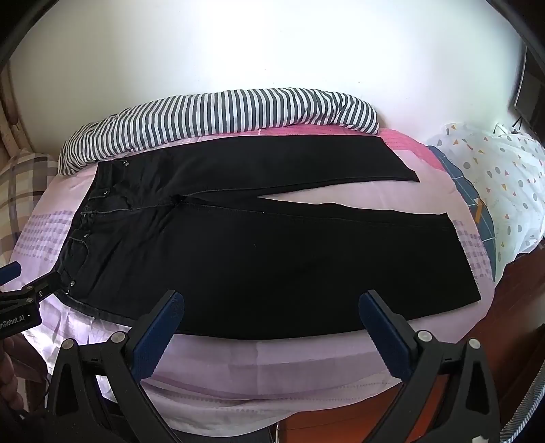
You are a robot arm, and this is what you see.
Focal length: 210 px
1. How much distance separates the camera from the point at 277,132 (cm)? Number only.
49.3
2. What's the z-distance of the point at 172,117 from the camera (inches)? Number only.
16.5
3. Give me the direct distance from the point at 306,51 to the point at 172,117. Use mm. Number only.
413
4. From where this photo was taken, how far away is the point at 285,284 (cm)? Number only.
24.0
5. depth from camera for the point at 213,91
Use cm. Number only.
52.8
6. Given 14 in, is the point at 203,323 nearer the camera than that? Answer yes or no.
Yes.
